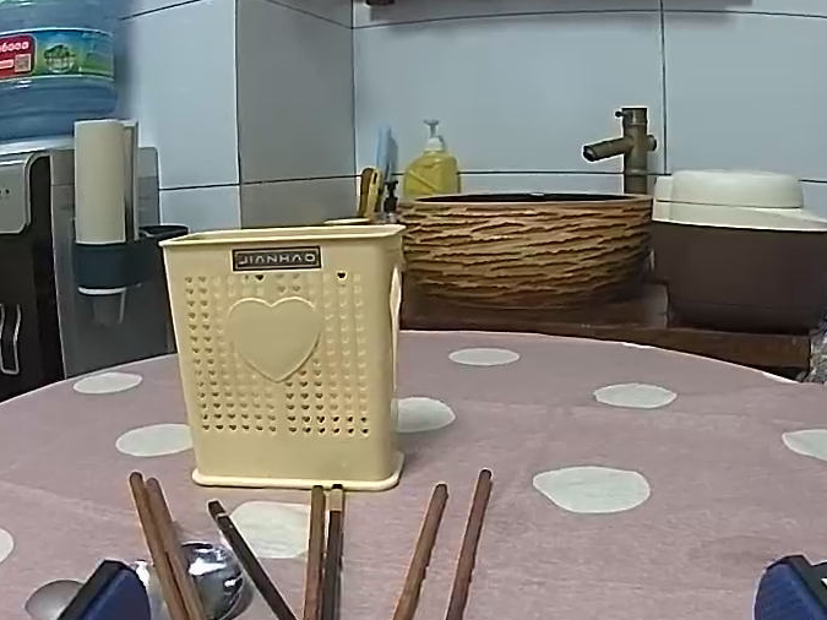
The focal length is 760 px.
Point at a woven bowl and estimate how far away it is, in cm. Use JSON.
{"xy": [464, 246], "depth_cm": 96.4}
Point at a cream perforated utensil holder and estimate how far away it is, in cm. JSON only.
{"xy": [288, 319], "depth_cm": 42.6}
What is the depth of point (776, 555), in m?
0.35
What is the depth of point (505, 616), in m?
0.31
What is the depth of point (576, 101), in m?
1.28
